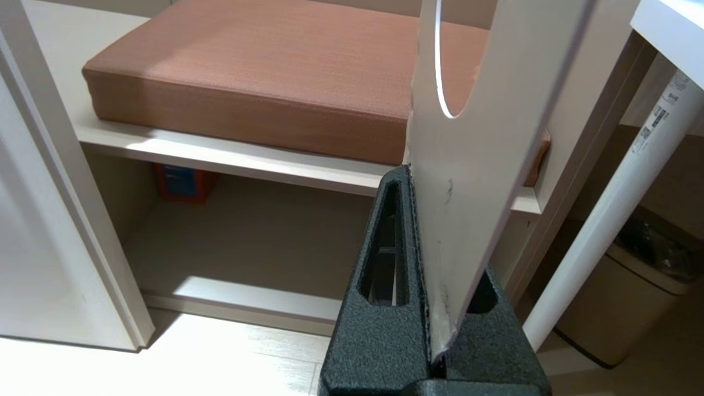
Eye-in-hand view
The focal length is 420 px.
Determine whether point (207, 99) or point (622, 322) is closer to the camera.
point (207, 99)
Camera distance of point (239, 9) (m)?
0.827
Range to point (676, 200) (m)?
1.134
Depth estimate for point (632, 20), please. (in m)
0.414
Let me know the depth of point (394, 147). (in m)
0.619
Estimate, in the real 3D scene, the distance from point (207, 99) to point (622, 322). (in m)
0.852
